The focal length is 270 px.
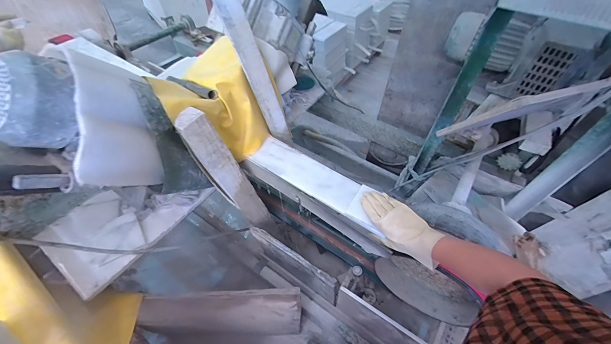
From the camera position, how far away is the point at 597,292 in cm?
112.5

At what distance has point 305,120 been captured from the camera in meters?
2.072

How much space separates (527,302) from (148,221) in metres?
0.770

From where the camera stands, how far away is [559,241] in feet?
4.228

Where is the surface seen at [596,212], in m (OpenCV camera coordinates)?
(1.252, 0.173, 1.141)

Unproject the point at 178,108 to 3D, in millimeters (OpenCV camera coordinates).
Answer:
(-289, -145, 604)

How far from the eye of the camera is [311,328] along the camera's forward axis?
3.855 feet

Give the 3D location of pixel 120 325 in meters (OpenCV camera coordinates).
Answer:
(-0.403, 0.334, 0.578)

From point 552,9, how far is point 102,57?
1378mm

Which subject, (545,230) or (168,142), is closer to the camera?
(168,142)

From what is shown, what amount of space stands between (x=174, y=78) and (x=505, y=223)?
1.263 m

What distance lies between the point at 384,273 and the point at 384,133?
27.41 inches

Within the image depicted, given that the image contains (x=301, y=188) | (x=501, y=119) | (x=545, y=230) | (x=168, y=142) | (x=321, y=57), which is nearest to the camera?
(x=168, y=142)

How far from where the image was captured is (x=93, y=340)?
0.527m

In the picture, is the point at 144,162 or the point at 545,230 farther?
the point at 545,230

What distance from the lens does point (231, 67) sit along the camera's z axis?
0.702m

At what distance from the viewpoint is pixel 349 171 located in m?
1.656

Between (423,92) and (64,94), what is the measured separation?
135.5 cm

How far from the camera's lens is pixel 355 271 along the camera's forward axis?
0.849 meters

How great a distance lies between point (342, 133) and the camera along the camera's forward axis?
1937mm

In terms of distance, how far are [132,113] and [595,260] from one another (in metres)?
1.744

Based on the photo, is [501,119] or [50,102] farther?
[501,119]

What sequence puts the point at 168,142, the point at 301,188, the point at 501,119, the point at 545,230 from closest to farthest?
the point at 168,142
the point at 301,188
the point at 501,119
the point at 545,230
